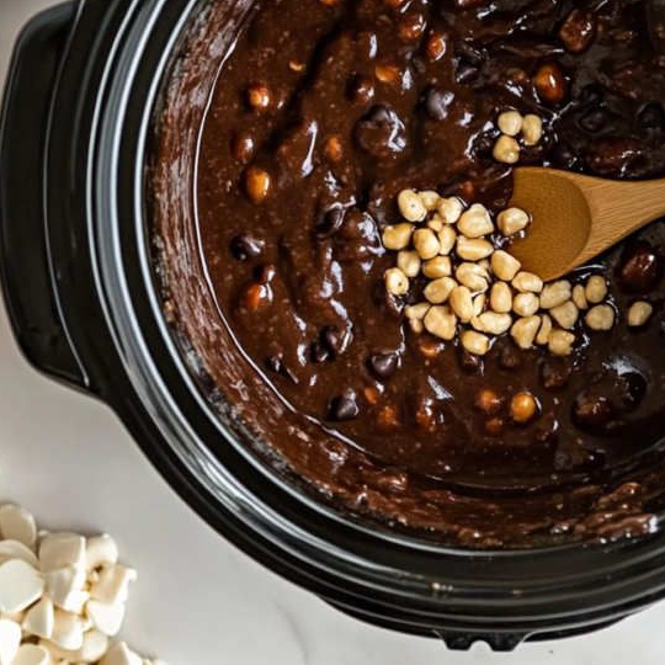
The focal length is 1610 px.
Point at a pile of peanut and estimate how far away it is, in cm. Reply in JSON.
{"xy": [480, 278], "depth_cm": 61.1}
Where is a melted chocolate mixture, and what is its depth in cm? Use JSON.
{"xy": [425, 115], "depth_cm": 60.2}
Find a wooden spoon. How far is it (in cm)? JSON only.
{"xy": [639, 203], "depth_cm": 58.4}
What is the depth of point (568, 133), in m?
0.61
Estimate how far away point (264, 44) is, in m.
0.60
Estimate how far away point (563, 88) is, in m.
0.61
